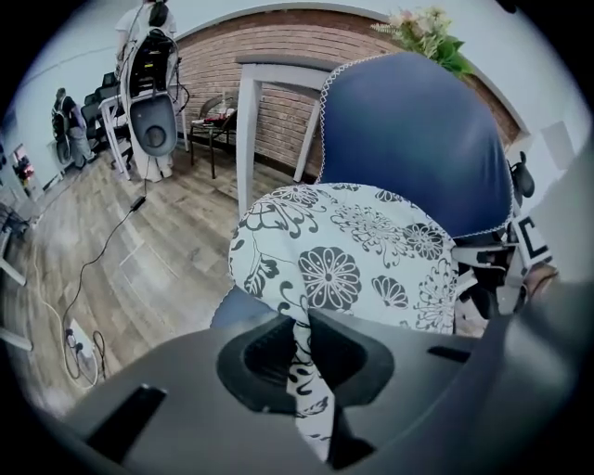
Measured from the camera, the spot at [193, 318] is 439 millimeters away.
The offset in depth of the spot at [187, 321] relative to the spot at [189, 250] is -182 millimeters.
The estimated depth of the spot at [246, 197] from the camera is 600 millimeters.
